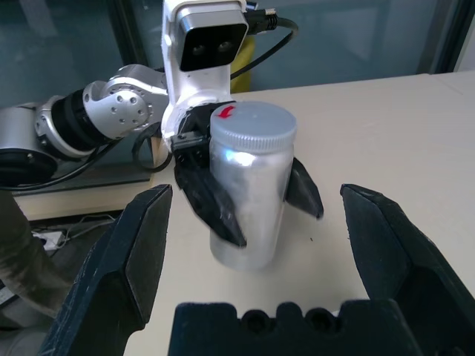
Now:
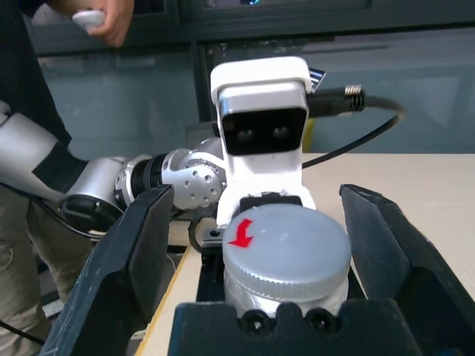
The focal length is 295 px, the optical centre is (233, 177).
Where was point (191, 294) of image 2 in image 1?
hidden
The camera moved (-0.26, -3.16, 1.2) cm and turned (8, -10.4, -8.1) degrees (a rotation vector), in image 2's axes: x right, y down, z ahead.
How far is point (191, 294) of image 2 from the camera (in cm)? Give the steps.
Match in image 1: hidden, so can't triangulate
Estimated depth ≈ 31.6 cm
